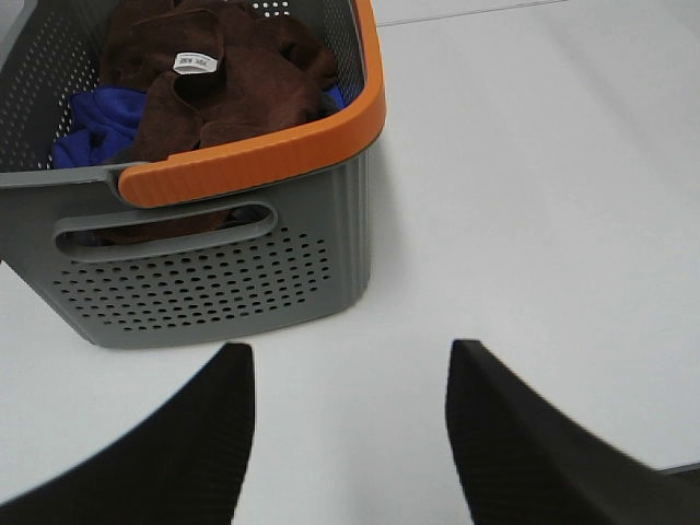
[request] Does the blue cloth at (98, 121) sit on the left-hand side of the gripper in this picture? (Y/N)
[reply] Y
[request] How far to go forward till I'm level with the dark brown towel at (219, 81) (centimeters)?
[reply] 38.1 centimeters
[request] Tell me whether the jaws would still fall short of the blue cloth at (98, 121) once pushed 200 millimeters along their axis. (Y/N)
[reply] Y
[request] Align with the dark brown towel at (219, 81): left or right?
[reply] left
